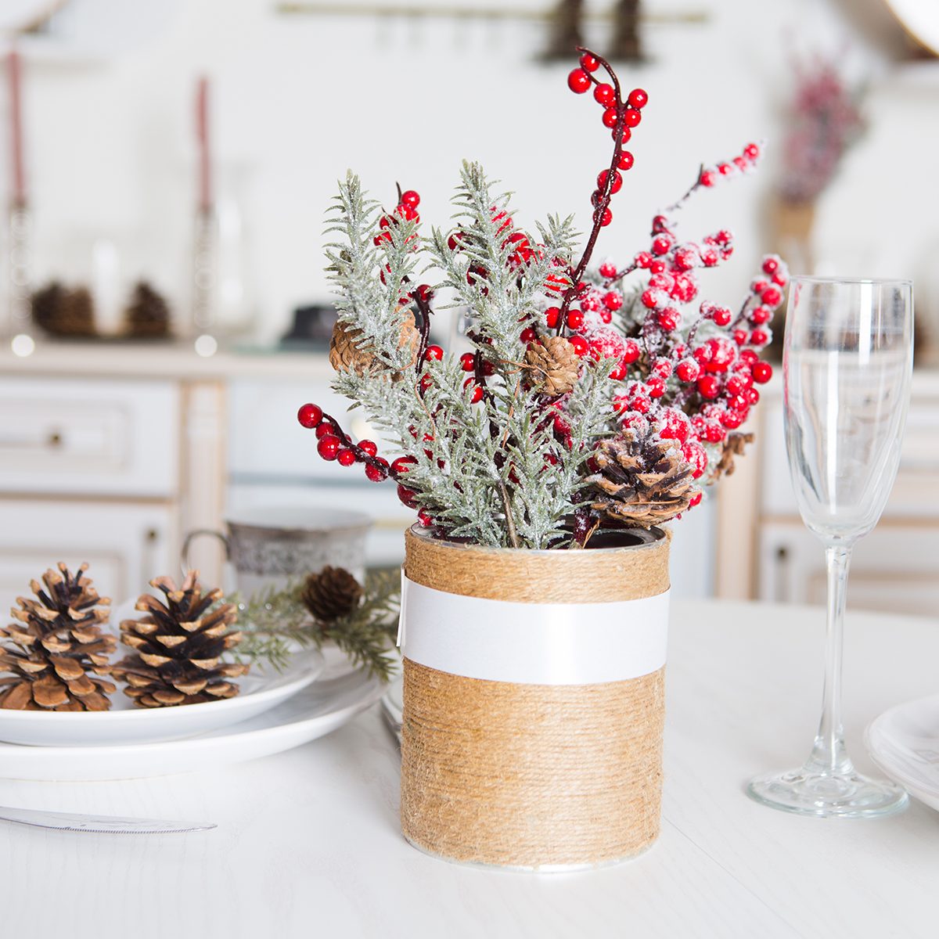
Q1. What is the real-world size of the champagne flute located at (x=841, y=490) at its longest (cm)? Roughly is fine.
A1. Approximately 22 cm.

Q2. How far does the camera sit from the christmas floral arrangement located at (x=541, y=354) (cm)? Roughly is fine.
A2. Approximately 71 cm.

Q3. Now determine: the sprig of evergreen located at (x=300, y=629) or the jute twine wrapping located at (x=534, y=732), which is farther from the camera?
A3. The sprig of evergreen.

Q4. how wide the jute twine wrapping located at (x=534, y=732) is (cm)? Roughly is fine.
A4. Approximately 10 cm.

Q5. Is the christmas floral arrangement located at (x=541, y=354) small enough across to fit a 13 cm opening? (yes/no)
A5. No.

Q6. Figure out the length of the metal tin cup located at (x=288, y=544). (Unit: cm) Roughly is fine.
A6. Approximately 10 cm.

